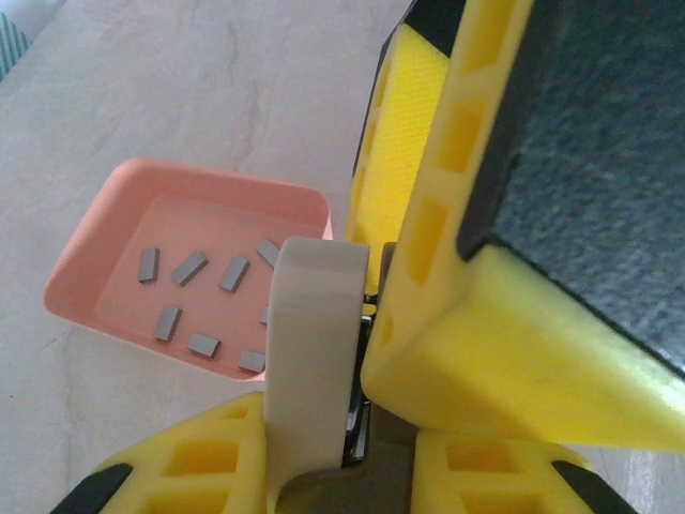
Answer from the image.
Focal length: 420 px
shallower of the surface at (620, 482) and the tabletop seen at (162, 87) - The surface at (620, 482)
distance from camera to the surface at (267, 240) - 31 cm
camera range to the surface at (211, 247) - 32 cm
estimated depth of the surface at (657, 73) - 3 cm
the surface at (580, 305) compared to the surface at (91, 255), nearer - The surface at (580, 305)
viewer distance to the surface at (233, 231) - 33 cm
